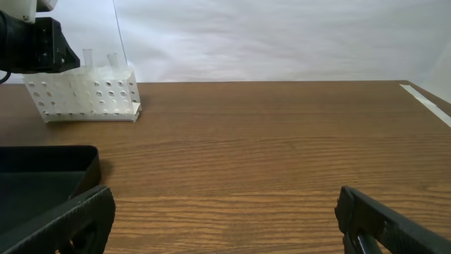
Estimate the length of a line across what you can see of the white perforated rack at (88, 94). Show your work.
Physical size ≈ 18.8 cm
Edges: (27, 87), (136, 85)
Size in pixels = √((136 − 27)² + (87 − 85)²) = 109 px
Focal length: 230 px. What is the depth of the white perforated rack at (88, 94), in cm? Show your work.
Depth = focal length × physical size ÷ size in pixels = 230 × 18.8 ÷ 109 = 39.7 cm
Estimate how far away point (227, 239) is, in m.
0.26
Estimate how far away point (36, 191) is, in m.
0.30
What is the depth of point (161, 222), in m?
0.27
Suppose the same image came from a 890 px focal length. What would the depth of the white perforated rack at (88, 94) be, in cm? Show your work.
Depth = focal length × physical size ÷ size in pixels = 890 × 18.8 ÷ 109 = 153.5 cm
